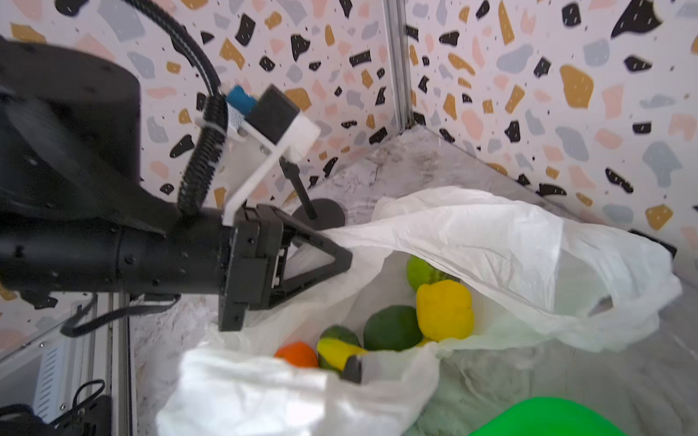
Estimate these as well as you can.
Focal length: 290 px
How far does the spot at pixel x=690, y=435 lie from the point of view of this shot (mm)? 287 mm
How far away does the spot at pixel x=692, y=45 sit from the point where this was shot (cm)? 26.9 cm
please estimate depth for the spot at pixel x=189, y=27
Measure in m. 0.455 m
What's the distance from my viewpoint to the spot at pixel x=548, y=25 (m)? 0.367 m
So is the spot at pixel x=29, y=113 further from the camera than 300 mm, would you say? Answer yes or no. no
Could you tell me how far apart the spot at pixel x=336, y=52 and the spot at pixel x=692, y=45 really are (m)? 0.511 m
